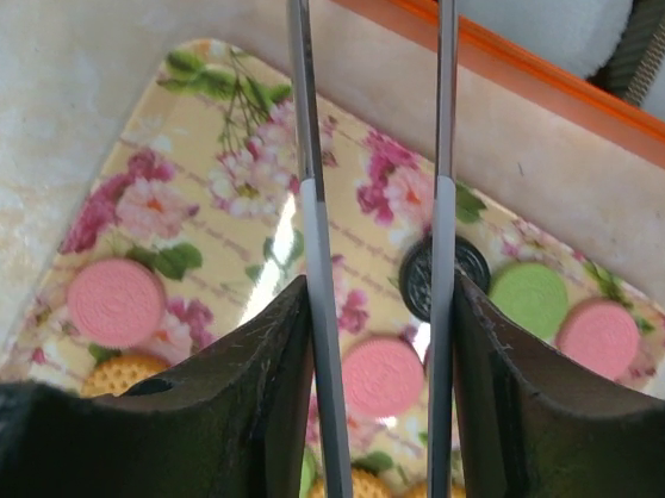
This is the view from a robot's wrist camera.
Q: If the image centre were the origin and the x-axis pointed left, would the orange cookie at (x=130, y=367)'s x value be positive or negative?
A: positive
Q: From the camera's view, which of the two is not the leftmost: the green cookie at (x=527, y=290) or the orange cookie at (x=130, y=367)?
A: the green cookie
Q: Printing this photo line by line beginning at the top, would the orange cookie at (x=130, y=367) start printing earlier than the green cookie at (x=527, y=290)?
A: no
